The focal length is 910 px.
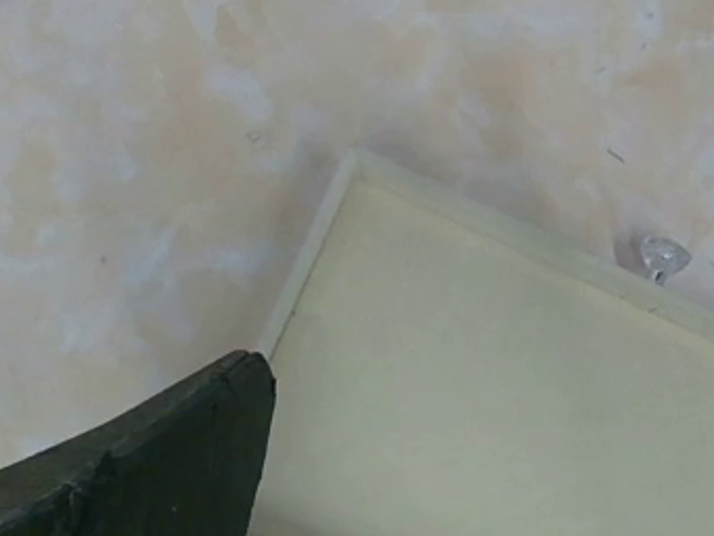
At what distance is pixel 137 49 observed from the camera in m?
0.321

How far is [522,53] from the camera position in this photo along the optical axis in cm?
32.5

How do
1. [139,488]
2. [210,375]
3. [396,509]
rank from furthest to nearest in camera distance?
[396,509] → [210,375] → [139,488]

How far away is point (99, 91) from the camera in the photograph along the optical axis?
319mm

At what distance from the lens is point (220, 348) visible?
0.315m

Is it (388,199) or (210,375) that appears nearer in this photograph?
(210,375)

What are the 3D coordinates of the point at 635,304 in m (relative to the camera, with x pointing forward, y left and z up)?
(0.313, -0.100, -0.013)

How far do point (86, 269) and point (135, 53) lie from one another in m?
0.074

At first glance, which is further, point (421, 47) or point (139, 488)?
point (421, 47)

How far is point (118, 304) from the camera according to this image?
0.315 meters

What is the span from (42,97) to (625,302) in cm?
20.8

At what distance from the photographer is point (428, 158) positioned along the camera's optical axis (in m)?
0.321

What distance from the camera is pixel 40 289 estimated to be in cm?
31.4

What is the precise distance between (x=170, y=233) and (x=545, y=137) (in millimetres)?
134

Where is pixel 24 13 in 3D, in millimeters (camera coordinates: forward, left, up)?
(320, 107, 84)

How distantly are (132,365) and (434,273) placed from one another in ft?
0.339

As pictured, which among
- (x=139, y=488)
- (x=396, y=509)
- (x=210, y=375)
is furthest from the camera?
(x=396, y=509)

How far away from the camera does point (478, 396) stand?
0.313 m

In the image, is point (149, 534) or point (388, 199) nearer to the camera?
point (149, 534)

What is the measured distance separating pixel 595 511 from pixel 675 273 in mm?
91

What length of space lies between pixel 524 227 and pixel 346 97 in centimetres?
7.7

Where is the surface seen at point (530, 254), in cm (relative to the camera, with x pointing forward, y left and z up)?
(31.5, -6.2, 0.5)

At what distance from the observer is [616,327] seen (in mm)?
314
